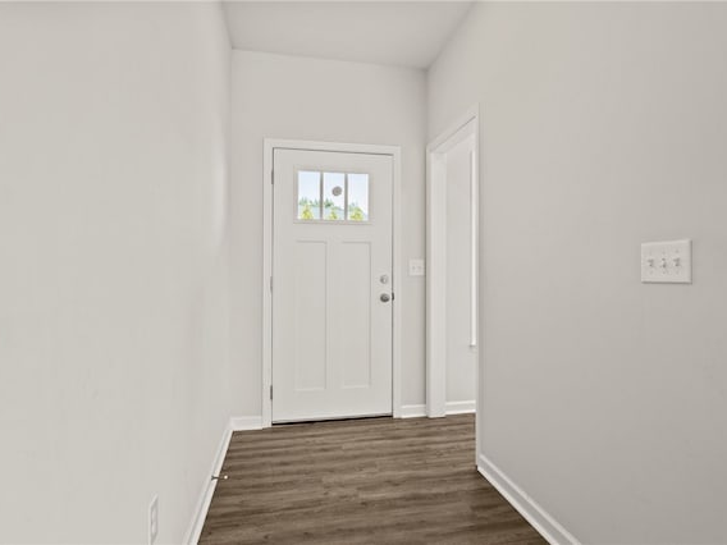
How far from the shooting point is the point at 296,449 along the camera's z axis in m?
2.67

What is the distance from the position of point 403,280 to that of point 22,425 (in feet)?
9.06

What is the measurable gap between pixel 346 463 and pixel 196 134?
179cm

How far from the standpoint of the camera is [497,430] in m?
2.22

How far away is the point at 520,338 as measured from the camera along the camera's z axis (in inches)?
79.4

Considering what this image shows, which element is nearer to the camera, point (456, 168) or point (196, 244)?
point (196, 244)

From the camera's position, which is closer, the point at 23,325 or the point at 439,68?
the point at 23,325

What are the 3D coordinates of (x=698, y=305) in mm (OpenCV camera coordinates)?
(856, 84, 1138)

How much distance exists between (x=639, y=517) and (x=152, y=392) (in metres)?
1.46

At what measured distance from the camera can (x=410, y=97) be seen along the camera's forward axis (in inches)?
131

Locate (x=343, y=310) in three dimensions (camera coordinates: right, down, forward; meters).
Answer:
(-0.14, 0.27, 3.23)

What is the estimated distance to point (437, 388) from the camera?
3.26 meters

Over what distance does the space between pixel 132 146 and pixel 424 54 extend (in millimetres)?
2542

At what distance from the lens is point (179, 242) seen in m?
1.54

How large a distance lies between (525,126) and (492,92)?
16.3 inches

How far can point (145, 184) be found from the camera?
1177mm

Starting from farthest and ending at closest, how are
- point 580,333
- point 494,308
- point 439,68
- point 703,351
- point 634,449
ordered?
point 439,68 > point 494,308 > point 580,333 > point 634,449 > point 703,351

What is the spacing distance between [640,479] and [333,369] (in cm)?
216

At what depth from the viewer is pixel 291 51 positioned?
311 centimetres

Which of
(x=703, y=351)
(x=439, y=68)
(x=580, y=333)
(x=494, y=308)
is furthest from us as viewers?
(x=439, y=68)

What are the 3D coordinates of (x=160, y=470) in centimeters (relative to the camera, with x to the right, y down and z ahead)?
(-58, 57, 132)

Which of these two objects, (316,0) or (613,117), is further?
(316,0)

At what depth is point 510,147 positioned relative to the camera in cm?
211
